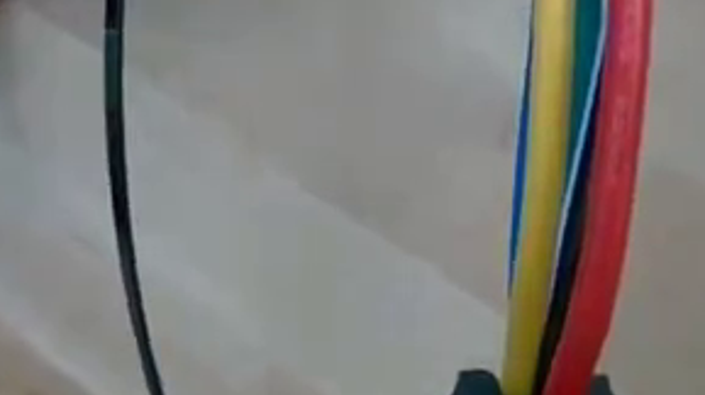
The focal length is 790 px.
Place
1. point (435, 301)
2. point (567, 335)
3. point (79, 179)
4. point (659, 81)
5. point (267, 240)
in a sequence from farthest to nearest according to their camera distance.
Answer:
point (79, 179) > point (267, 240) > point (435, 301) > point (659, 81) > point (567, 335)

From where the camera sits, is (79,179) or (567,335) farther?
(79,179)

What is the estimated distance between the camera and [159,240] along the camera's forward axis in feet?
0.729

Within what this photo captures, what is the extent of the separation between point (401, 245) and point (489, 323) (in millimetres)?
28

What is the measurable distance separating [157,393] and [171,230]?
4.7cm

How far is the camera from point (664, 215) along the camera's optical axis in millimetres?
160

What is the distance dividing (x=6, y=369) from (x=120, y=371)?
4.5 cm

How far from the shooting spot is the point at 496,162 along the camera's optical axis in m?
0.177

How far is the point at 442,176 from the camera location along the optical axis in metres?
0.183

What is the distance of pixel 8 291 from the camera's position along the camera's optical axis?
9.84 inches

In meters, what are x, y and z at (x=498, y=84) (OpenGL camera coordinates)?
(0.033, 0.025, -0.175)

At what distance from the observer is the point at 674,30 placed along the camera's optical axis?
158 millimetres

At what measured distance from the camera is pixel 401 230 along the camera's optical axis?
18.9 cm

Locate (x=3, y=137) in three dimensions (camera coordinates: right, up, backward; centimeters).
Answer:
(-9.9, 1.6, -24.6)

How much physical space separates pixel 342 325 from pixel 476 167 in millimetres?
53

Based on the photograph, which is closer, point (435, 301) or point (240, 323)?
point (435, 301)

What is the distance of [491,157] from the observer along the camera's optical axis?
0.177m

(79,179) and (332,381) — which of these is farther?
(79,179)

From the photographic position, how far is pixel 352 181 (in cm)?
19.4

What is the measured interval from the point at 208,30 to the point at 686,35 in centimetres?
11.6

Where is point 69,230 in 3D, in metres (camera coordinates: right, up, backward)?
(-0.079, -0.010, -0.237)

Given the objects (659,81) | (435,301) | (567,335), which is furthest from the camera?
(435,301)

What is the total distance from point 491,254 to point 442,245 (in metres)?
0.012
